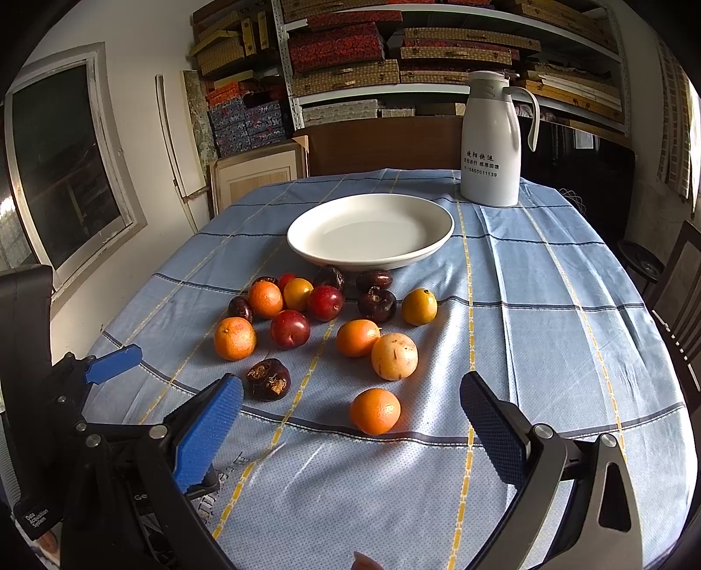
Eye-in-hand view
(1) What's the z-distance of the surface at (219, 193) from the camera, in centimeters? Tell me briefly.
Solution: The surface at (219, 193) sits 140.2 centimeters from the camera.
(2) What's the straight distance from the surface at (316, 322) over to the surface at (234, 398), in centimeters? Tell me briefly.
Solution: The Euclidean distance from the surface at (316, 322) to the surface at (234, 398) measures 20.4 centimeters.
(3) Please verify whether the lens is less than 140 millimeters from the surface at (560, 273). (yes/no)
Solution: No.
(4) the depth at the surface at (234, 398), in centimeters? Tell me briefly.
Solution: Looking through the camera, the surface at (234, 398) is about 10.0 centimeters away.
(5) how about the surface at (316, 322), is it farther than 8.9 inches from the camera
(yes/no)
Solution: Yes.
